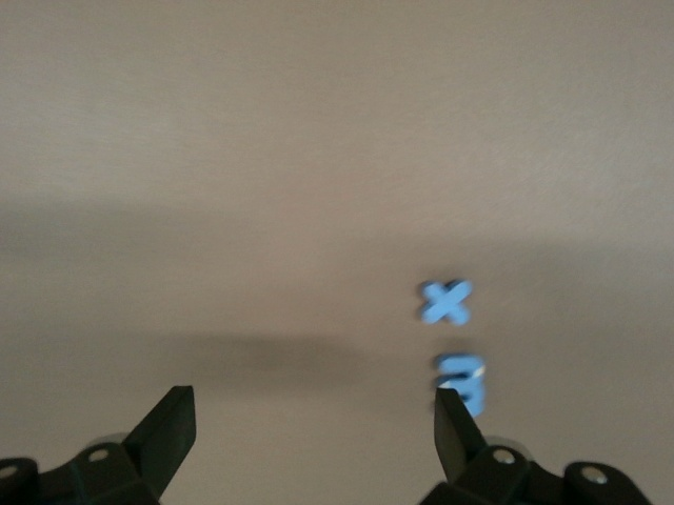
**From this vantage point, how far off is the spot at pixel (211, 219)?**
8.5 inches

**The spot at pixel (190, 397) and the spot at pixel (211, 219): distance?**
4.0 inches

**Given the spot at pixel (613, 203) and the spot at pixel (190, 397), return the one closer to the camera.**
The spot at pixel (190, 397)

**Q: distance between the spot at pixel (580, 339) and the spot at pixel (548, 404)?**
1.7 inches

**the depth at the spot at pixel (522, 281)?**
9.0 inches

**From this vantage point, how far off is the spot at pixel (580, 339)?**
9.3 inches

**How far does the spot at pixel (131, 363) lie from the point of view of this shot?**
8.9 inches

